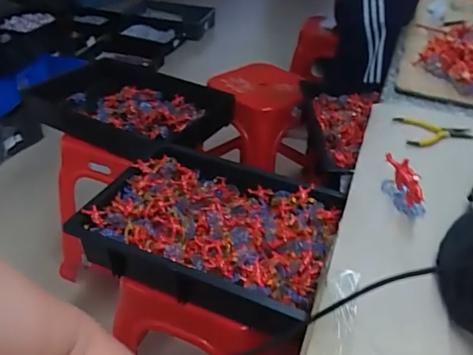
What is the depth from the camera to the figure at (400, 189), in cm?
56.6
